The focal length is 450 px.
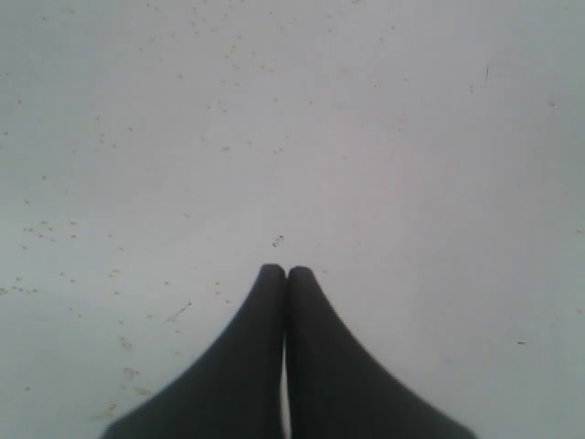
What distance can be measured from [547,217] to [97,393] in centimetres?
26.8

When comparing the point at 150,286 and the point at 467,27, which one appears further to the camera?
the point at 467,27

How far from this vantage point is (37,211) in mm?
251

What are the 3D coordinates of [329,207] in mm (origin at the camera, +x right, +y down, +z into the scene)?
(22, 3, 262)

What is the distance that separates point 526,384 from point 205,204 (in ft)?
0.663

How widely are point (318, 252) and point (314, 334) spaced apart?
0.547 feet

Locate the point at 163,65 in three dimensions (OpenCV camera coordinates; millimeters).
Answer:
(-78, -83, 275)

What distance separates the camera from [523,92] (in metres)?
0.285

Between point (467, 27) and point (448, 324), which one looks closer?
point (448, 324)

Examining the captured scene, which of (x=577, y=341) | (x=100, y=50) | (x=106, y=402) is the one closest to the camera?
(x=106, y=402)

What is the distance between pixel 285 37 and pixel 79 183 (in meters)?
0.151

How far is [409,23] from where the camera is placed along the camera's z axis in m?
0.291

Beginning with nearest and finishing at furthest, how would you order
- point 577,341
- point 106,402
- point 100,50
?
1. point 106,402
2. point 577,341
3. point 100,50

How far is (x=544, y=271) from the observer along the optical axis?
0.855 feet

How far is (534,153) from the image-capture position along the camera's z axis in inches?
10.88

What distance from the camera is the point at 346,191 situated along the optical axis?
0.264 m

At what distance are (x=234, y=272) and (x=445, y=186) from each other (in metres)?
0.134

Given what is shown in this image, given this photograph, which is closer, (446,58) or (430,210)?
(430,210)

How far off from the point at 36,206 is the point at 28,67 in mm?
85

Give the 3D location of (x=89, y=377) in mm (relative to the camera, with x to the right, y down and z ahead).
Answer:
(-104, 91, 235)

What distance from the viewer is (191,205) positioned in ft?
0.844

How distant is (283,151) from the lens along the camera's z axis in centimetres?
26.8

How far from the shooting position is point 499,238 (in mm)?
263
